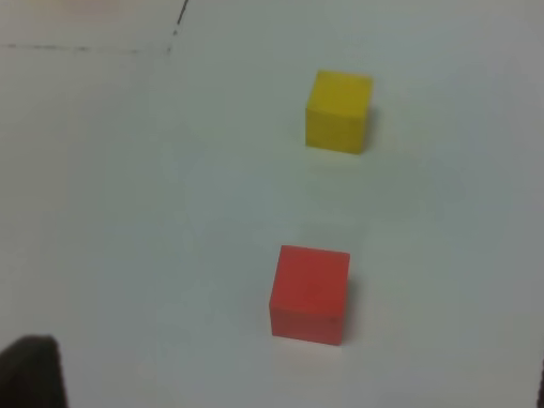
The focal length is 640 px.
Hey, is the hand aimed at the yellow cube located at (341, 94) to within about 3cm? nope
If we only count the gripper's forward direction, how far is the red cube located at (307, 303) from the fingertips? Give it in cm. Roughly 20.6cm.
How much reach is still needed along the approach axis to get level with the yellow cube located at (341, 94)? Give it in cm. 34.3cm more.
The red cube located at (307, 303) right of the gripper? yep
